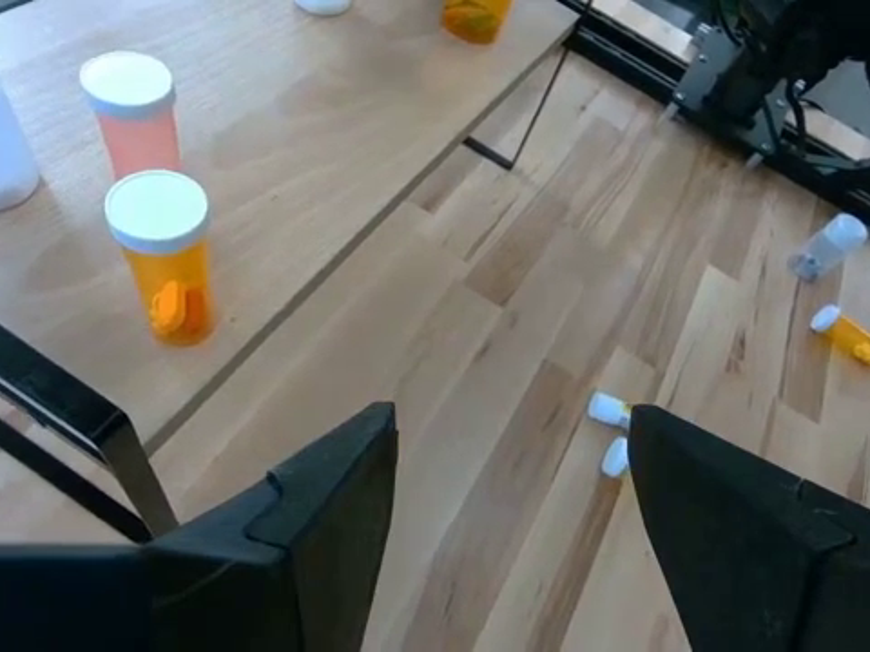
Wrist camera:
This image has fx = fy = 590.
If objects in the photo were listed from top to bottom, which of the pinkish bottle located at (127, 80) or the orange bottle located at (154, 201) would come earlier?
the pinkish bottle
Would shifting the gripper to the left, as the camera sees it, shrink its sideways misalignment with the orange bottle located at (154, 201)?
yes
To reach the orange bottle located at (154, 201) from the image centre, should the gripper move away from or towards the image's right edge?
away from
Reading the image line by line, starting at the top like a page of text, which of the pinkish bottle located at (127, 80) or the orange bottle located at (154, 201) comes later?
the orange bottle
